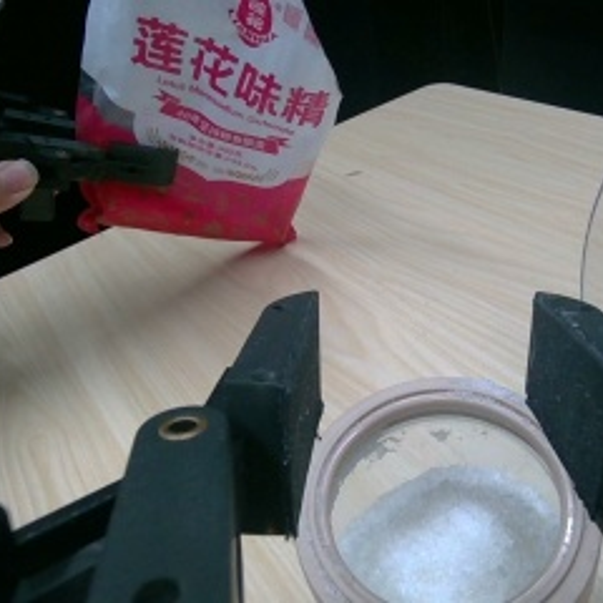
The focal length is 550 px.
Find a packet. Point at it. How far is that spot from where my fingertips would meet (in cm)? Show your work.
Where the fingertips would meet: at (421, 332), depth ≈ 11.2 cm
Packet: at (207, 79), depth ≈ 30.7 cm
Forward = object depth - fingertip depth = 30.7 - 11.2 = 19.5 cm
Right of the fingertips ≈ -10.5 cm
Down from the fingertips ≈ -13.2 cm
Straight-line distance = √(forward² + right² + down²) = √(19.5² + (-10.5)² + (-13.2)²) = 25.8 cm
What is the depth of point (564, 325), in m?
0.088
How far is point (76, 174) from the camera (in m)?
0.297
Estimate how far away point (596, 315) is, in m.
0.093
